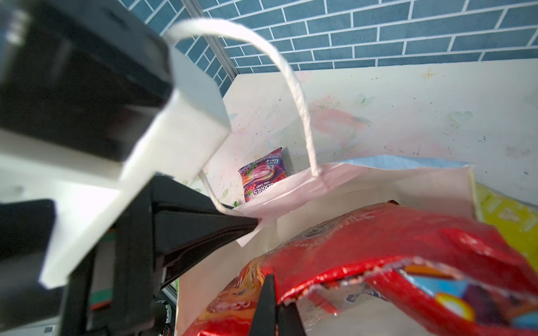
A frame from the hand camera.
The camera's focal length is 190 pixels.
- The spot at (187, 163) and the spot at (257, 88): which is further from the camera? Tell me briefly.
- The spot at (257, 88), by depth.
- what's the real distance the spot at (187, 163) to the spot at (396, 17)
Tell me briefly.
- Close to 23.5 inches.
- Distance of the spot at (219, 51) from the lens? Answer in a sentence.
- The depth is 29.5 inches.
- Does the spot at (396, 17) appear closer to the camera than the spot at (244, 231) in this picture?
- No.
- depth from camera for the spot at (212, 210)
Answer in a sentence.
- The spot at (212, 210) sits about 4.9 inches away.
